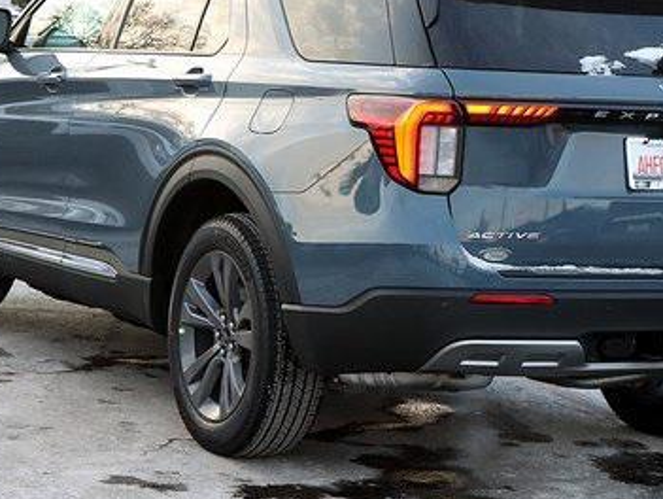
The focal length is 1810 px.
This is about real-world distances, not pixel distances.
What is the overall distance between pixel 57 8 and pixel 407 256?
2.58 metres

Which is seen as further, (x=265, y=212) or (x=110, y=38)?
(x=110, y=38)

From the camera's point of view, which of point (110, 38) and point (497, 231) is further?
point (110, 38)

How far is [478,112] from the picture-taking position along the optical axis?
4958 mm

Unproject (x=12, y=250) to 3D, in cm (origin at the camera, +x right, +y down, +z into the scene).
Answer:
(-121, 0, 693)

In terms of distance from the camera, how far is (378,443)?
20.0 feet

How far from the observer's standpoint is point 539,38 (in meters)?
5.16

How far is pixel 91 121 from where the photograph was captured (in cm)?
642

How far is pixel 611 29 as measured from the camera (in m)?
5.24

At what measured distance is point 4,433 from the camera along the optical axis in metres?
5.85

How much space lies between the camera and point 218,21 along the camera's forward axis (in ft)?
19.4

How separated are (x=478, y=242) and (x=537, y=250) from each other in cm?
17

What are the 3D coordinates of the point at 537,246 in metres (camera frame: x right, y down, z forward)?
(0.57, -0.01, 5.03)

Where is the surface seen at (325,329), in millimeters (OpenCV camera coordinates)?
(-16, 227, 5145)

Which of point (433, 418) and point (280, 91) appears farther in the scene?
point (433, 418)

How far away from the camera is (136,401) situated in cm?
648

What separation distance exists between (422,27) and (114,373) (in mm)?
2408

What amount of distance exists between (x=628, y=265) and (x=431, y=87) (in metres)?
0.76

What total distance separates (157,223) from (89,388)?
961 millimetres

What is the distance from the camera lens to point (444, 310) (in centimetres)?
498

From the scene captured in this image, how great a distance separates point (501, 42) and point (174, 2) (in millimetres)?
1511
